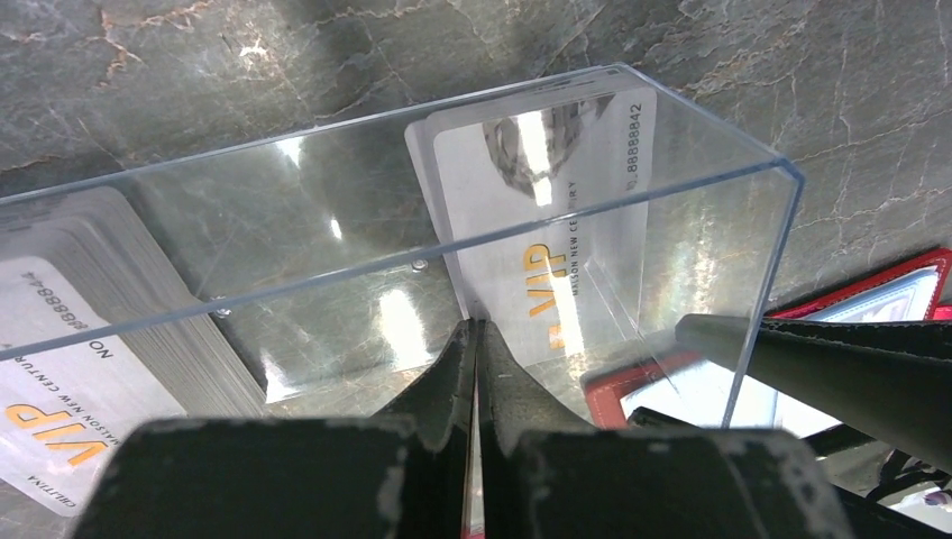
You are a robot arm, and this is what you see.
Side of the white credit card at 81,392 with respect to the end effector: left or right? left
